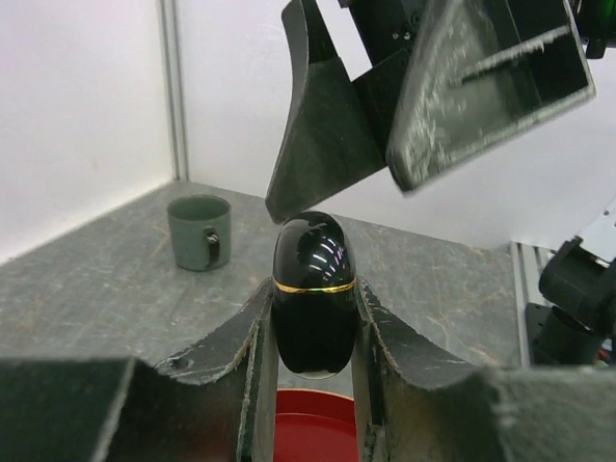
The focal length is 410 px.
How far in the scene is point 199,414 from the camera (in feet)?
0.159

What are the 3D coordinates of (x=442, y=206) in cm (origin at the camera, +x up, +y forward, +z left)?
(4.8, 76.9, -25.6)

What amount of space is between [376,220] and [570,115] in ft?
1.243

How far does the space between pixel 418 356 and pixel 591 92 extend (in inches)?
4.47

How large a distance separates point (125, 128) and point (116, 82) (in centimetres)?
8.4

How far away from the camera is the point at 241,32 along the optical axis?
0.776m

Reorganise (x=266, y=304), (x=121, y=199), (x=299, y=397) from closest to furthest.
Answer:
1. (x=266, y=304)
2. (x=299, y=397)
3. (x=121, y=199)

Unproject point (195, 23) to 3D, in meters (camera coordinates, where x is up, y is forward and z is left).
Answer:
(0.406, 0.801, 0.219)

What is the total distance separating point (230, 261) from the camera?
63.7cm

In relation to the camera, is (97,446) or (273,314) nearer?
(97,446)

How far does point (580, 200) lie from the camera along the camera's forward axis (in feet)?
2.237

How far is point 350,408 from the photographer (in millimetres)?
384

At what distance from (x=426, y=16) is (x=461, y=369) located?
10.9 cm

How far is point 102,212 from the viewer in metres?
0.755

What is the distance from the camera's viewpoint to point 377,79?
20.1 cm

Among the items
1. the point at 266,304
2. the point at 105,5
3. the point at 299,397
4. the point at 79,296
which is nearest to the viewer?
the point at 266,304

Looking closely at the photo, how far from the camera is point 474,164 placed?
71.8 centimetres

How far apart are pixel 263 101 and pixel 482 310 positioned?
56.1 centimetres

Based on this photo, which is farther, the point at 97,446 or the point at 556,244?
the point at 556,244

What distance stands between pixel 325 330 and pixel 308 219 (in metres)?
0.036

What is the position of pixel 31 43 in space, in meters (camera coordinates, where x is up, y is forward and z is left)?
(0.270, 0.595, 0.396)

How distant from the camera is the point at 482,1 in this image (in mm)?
132

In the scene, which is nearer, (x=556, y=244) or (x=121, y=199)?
(x=556, y=244)
